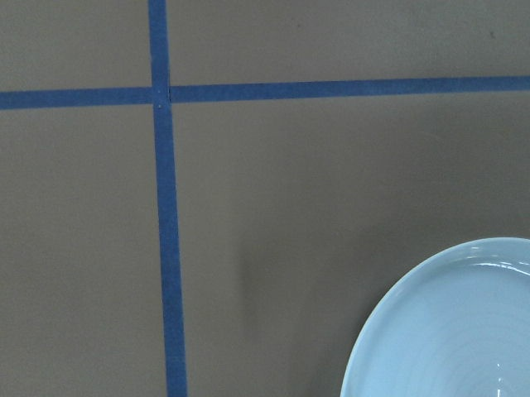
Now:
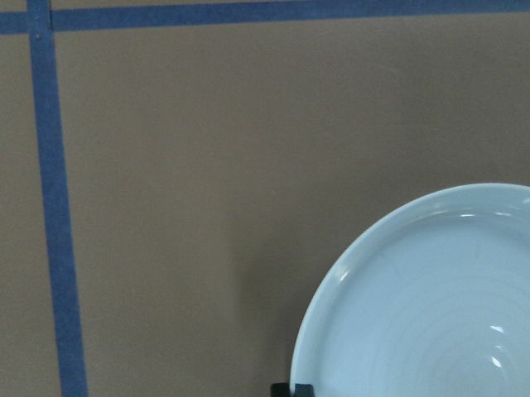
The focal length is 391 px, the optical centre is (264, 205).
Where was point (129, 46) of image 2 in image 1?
[228, 115]
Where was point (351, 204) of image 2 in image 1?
[399, 246]
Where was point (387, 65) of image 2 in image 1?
[431, 133]
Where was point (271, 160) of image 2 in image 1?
[335, 207]
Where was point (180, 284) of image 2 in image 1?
[261, 304]
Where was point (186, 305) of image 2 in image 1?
[266, 322]
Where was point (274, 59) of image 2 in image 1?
[340, 126]
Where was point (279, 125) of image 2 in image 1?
[342, 179]
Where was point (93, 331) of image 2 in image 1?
[193, 339]
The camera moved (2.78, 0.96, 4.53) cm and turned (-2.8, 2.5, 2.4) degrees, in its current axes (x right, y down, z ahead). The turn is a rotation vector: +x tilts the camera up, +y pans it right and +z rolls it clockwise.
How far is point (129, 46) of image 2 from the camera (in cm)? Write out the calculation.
In image 1: (228, 115)
Lens distortion: small
With the camera's turn undone = (228, 115) rotated by (2.8, -2.5, -2.4) degrees = (206, 96)
Shift in x = 206 - 129 = 77 px
Pixels from centre = 206 - 264 = -58 px
Depth = (focal length * move right - pixels from centre * move ahead) / shift = (391 * 2.78 - (-58) * 4.53) / 77 = (1086.98 - (-262.74)) / 77 = 1349.72 / 77 = 17.5 cm
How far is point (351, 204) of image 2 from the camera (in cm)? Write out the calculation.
In image 1: (399, 246)
Lens distortion: small
With the camera's turn undone = (399, 246) rotated by (2.8, -2.5, -2.4) degrees = (381, 221)
Shift in x = 381 - 351 = 30 px
Pixels from centre = 381 - 264 = 117 px
Depth = (focal length * move right - pixels from centre * move ahead) / shift = (391 * 2.78 - 117 * 4.53) / 30 = (1086.98 - 530.01) / 30 = 556.97 / 30 = 18.6 cm
